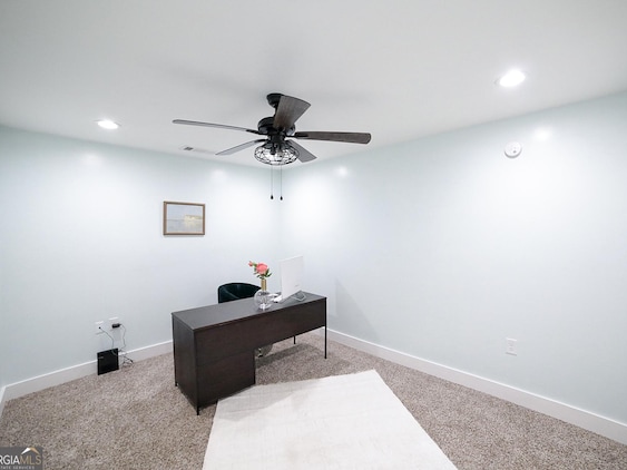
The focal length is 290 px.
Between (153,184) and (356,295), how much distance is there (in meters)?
2.89

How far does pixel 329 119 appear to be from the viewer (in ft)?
8.29

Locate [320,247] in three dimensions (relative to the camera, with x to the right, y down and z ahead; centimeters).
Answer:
(12, 19, 422)

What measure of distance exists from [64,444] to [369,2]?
10.7 feet

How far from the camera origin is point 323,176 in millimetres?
4130

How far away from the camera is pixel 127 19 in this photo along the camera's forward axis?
136 centimetres

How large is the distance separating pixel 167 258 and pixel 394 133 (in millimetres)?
3104

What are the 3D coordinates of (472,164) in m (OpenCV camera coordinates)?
(1.52, -0.67, 2.61)

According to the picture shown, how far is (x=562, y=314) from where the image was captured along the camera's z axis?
2137mm

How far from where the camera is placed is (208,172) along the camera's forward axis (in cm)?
403

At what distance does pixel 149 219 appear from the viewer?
3.57 metres

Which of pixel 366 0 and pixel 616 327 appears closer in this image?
pixel 366 0

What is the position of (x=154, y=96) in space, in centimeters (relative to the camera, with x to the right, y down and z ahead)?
(-114, -100, 213)

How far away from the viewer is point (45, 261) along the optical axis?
2.97 meters

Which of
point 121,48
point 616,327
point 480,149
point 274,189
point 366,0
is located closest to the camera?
point 366,0

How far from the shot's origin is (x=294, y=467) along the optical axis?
1797 mm

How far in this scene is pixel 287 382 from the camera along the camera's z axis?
2820mm

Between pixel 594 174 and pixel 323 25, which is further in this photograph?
pixel 594 174

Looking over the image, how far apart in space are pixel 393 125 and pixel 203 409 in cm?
301

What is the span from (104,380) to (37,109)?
2544mm

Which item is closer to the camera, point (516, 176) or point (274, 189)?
point (516, 176)

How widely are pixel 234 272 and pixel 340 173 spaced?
2.12 m

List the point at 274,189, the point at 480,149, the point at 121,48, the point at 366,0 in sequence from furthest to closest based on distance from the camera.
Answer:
the point at 274,189 → the point at 480,149 → the point at 121,48 → the point at 366,0
